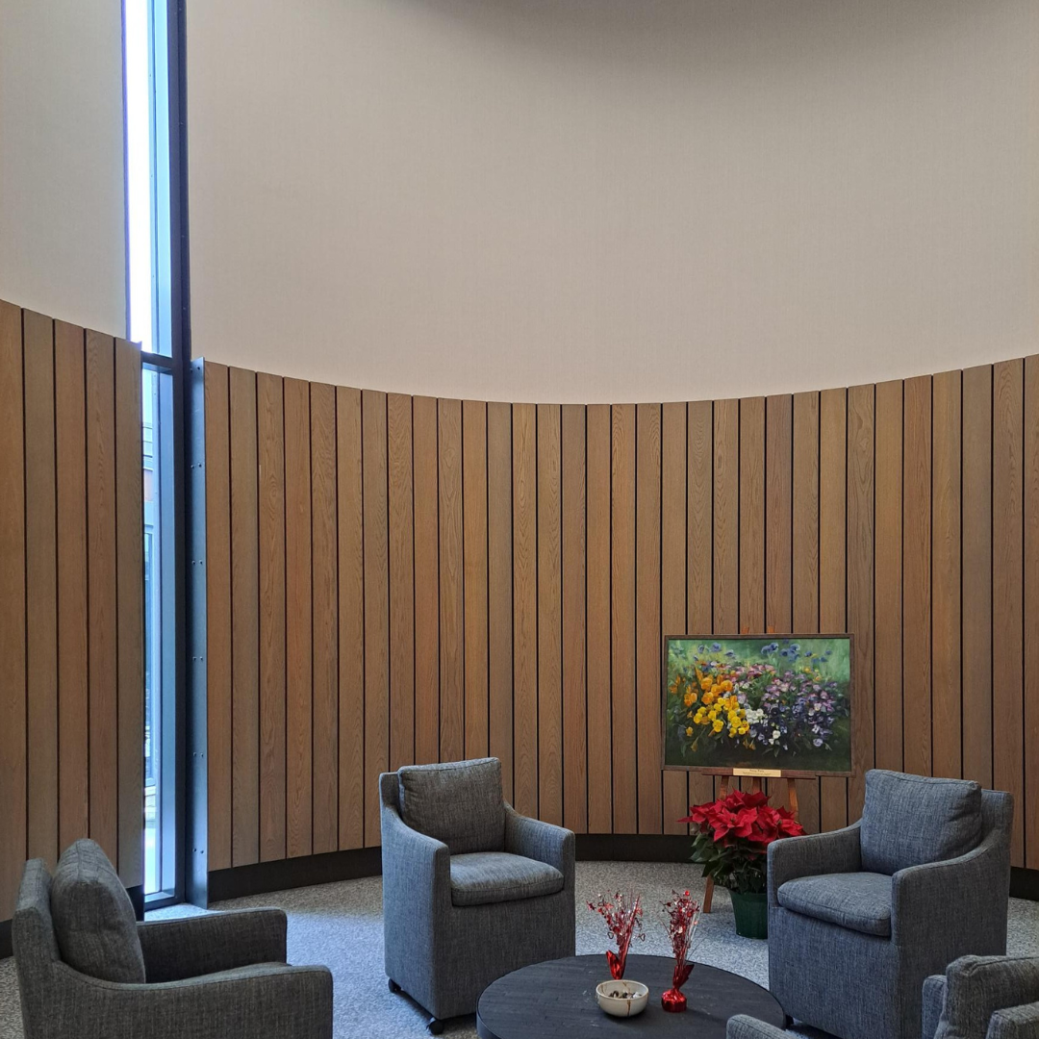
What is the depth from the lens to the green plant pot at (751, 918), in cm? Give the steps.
Edge pixels: (748, 892), (748, 938)
Real span across the view ≈ 21.1 cm
Apparent span = 938 - 892 = 46 px
Focal length ≈ 1030 px
Distance from the camera = focal length * real span / apparent span = 1030 * 21.1 / 46 = 472.5 cm
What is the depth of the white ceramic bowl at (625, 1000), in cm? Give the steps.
Edge pixels: (595, 997), (648, 997)
Real span across the view ≈ 15.0 cm
Apparent span = 648 - 595 = 53 px
Distance from the camera = focal length * real span / apparent span = 1030 * 15.0 / 53 = 291.5 cm
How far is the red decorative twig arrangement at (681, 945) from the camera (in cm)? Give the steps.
Edge pixels: (682, 892), (679, 1012)
Real span across the view ≈ 35.2 cm
Apparent span = sqrt((682 - 679)^2 + (1012 - 892)^2) = 120 px
Distance from the camera = focal length * real span / apparent span = 1030 * 35.2 / 120 = 302.1 cm
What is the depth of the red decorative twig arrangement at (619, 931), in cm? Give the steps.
Edge pixels: (597, 900), (623, 977)
Real span across the view ≈ 24.1 cm
Apparent span = sqrt((623 - 597)^2 + (977 - 900)^2) = 81 px
Distance from the camera = focal length * real span / apparent span = 1030 * 24.1 / 81 = 306.5 cm
